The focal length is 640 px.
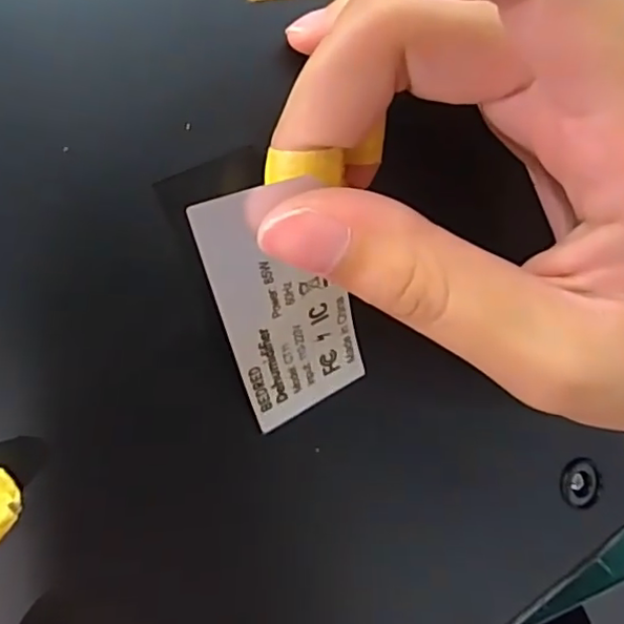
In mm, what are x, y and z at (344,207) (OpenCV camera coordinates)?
(5, -18, 102)

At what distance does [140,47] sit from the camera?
4.97 inches

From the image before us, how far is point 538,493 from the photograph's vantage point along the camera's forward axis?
19.71 inches

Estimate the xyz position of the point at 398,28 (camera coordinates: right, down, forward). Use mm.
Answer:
(14, -45, 94)

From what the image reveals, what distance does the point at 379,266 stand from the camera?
104mm

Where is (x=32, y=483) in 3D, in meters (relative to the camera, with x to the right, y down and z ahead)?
(-0.049, 0.028, 0.124)

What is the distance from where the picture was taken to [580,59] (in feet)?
0.25

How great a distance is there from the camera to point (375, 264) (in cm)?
10.4

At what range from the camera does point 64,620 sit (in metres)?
0.13

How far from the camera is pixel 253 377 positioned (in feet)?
0.42

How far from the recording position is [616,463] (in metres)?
0.47

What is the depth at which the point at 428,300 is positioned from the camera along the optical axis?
0.347ft
